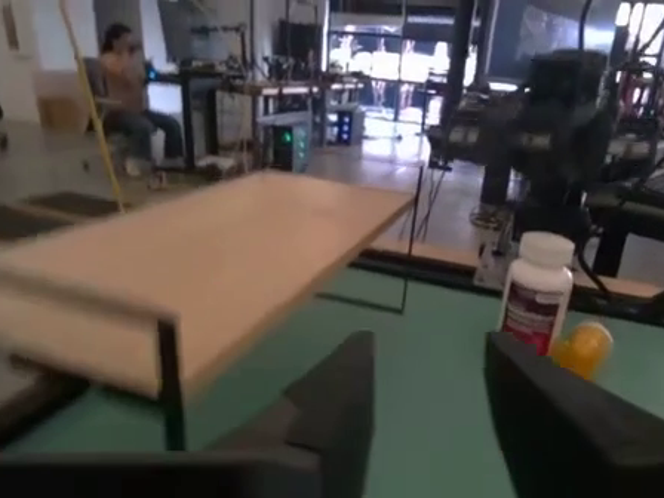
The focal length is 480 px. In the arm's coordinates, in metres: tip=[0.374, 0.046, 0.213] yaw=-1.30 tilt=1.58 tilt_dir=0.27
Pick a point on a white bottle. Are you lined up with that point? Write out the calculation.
White bottle: at (535, 291)
Where the gripper would land, going straight down: below the picture
Gap right in the picture ~ 0.142 m
Gap up in the picture ~ 0.340 m
Picture right, in the arm's axes = (cos(yaw), sin(yaw)) = (cos(-1.30), sin(-1.30)) = (0.267, -0.964)
Picture up, in the arm's axes = (-sin(yaw), cos(yaw)) = (0.964, 0.267)
Move = gap right * picture right + gap up * picture up = 0.142 * (0.267, -0.964) + 0.340 * (0.964, 0.267) = (0.366, -0.046) m
New position = tip + move = (0.374, 0.046) + (0.366, -0.046) = (0.740, 0.000) m
Distance to move = sqrt(0.366**2 + (-0.046)**2) = 0.369 m
Lined up (within 0.02 m)? 0.369 >= 0.02, so no
